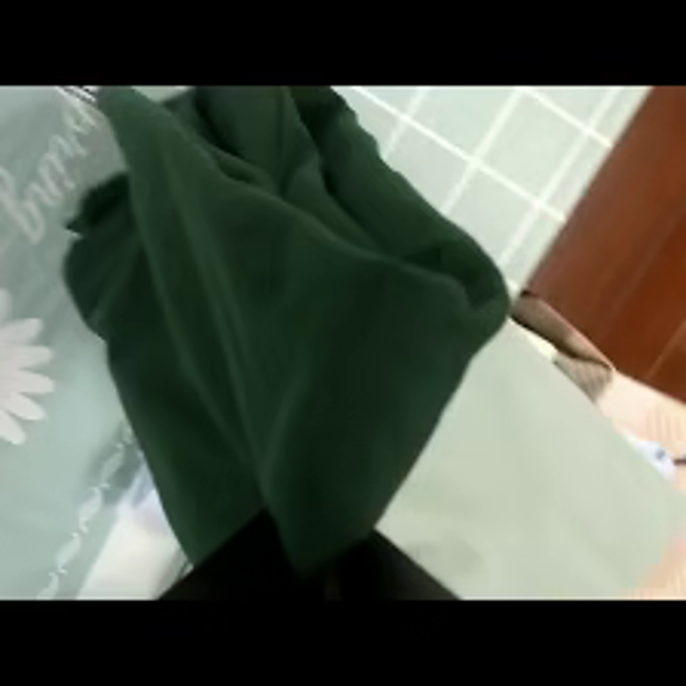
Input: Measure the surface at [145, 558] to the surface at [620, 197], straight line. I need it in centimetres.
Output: 191.5 cm
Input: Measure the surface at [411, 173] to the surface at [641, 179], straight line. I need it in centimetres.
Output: 182.2 cm
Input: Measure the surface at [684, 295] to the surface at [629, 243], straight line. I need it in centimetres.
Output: 24.1 cm
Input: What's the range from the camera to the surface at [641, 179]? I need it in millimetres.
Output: 1982 mm
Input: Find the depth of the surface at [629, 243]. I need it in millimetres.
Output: 2023 mm
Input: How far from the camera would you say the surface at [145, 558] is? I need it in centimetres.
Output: 50.2 cm
